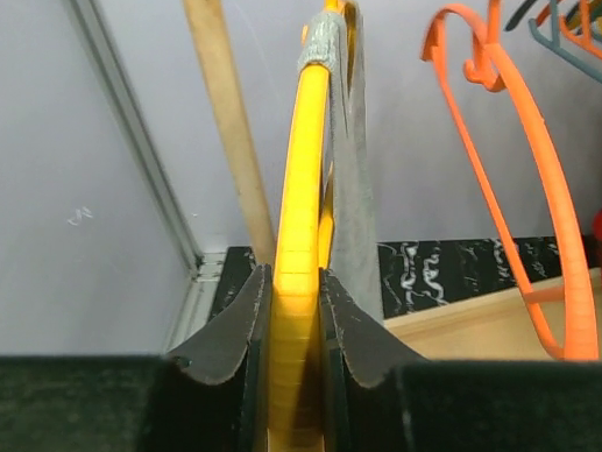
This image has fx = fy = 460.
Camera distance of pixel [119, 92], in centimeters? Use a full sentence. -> Seen from the camera, pixel [119, 92] lies at a depth of 64.5 cm.
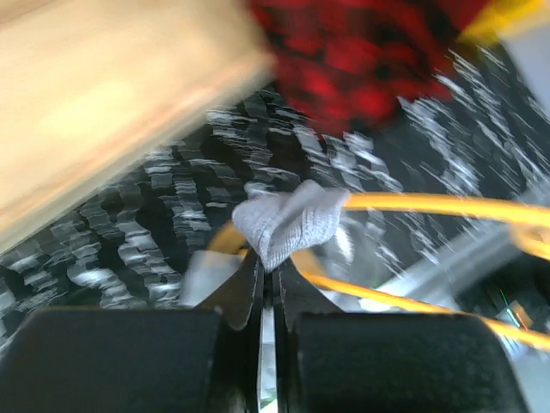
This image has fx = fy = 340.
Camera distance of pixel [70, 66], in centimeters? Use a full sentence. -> Seen from the camera, pixel [70, 66] lies at a depth of 40.2 cm.
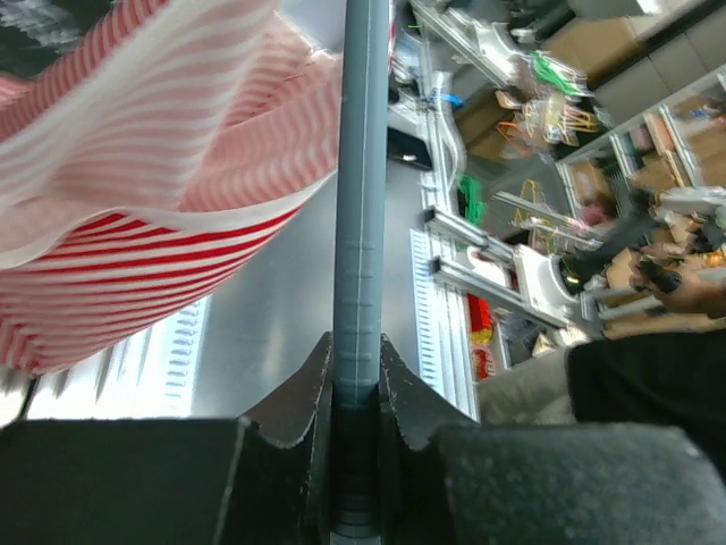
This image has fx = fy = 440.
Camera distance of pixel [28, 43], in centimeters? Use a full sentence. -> Seen from the camera, pixel [28, 43] lies at a depth of 46.8 cm.
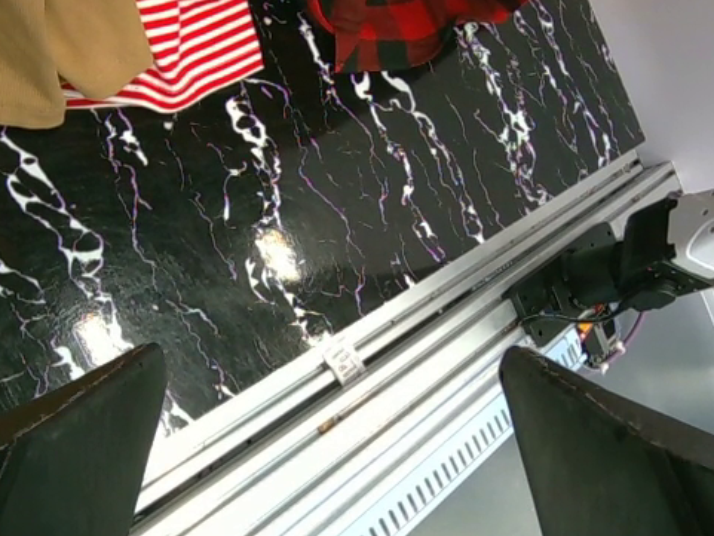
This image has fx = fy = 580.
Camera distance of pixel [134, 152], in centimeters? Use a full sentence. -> Seen from the camera, pixel [134, 152] lies at a depth of 40.1 cm.
